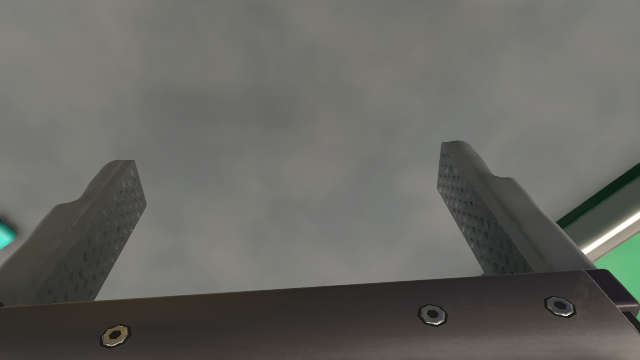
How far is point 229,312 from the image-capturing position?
73 mm

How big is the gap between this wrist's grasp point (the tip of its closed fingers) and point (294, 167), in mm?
62

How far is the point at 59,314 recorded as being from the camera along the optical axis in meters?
0.074

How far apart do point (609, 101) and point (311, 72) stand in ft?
0.479

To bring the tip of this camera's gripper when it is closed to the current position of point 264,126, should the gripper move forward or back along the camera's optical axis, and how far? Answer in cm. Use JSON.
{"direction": "forward", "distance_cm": 5.1}

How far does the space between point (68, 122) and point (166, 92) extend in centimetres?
5.1

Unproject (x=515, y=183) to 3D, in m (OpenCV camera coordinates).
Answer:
(0.058, 0.001, 0.130)

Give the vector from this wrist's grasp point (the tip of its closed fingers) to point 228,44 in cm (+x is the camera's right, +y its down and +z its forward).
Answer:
(-3.0, -5.8, 3.1)

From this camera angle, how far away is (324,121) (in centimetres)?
21.4

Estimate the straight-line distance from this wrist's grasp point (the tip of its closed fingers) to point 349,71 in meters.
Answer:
0.066

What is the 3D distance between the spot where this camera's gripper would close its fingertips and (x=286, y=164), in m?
0.062

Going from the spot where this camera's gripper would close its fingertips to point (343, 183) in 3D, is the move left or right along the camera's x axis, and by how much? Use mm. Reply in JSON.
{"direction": "right", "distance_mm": 23}

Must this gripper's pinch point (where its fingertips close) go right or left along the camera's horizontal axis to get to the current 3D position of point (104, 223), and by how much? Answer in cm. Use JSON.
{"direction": "left", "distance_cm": 5.3}

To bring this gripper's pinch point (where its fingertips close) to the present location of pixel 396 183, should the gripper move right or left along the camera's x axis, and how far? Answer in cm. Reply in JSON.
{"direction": "right", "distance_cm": 5.1}

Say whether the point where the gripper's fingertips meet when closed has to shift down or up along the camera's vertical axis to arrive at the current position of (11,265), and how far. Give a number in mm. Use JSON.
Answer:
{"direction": "down", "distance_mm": 23}

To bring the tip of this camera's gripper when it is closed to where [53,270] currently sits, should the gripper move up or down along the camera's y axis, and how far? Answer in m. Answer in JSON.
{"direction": "down", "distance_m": 0.024}

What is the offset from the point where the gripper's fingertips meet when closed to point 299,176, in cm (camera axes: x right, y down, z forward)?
(0.0, 0.0, 6.5)

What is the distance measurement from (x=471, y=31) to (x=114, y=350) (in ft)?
0.612

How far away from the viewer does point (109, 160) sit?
220 mm

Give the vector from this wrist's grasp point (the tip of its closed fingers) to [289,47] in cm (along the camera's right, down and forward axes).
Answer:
(-0.3, -5.7, 3.2)
